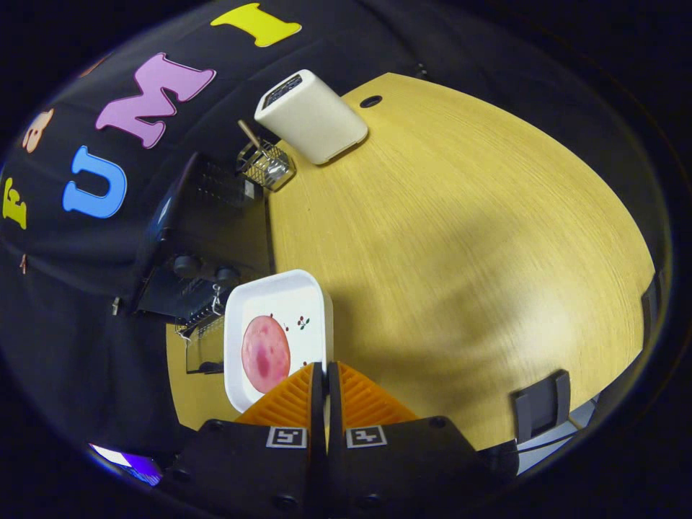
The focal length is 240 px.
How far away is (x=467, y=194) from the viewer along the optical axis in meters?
0.24

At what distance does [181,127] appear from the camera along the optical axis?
491 mm

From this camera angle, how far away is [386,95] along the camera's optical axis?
400 millimetres

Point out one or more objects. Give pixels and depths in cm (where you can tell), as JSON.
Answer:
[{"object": "wire basket", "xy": [266, 165]}, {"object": "white box-shaped appliance", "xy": [312, 115], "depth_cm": 27.6}, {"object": "black toaster oven", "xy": [200, 231], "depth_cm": 26.3}, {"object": "dark bracket", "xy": [539, 412]}, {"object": "white square plate", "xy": [280, 303]}, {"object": "wooden table", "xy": [453, 238], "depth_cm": 24.1}]

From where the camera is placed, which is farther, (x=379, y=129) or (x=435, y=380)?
(x=379, y=129)

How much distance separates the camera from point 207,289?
0.36 metres

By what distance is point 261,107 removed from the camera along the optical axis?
0.975 ft

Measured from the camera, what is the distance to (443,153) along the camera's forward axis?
280mm

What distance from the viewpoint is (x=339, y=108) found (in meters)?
0.28

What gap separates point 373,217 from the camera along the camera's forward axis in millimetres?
312

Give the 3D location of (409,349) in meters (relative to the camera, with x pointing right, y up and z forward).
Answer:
(0.069, -0.108, 0.226)

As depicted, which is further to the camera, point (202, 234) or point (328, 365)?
point (202, 234)

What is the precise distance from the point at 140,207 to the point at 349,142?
0.87 m

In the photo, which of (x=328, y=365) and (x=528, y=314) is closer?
(x=328, y=365)

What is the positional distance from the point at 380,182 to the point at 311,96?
17.9 centimetres

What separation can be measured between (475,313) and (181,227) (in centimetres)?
34.8

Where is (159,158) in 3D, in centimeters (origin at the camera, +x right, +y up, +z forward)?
(-62.2, 41.2, 54.2)

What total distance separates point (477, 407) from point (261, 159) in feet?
1.88
